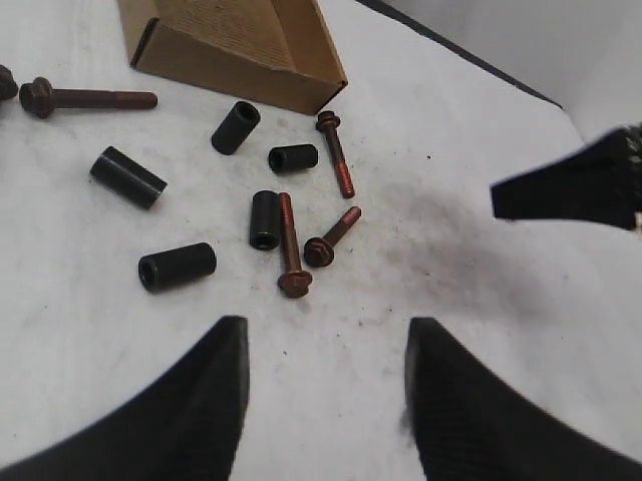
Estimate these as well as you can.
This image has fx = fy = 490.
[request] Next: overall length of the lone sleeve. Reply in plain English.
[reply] I make the lone sleeve about 1.5 in.
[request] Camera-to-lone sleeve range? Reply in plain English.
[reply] Its depth is about 9.4 in.
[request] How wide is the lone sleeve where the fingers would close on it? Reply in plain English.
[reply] I'd estimate 0.7 in.
